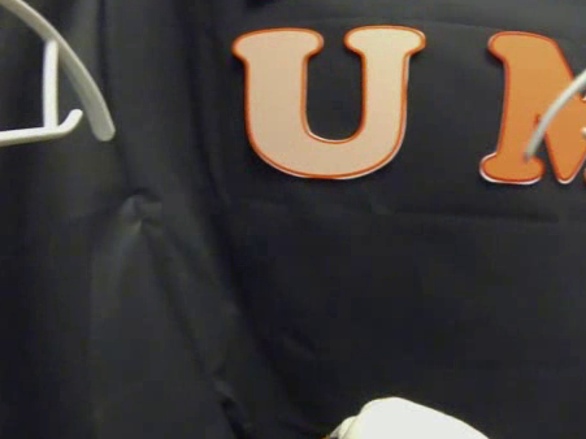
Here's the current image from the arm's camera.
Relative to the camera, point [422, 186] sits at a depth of 69 cm.
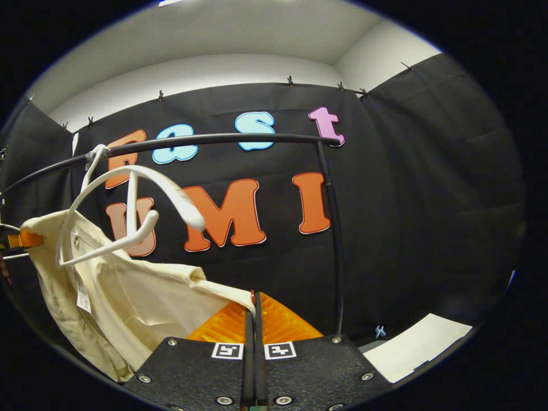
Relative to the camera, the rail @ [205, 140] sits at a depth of 26 cm.
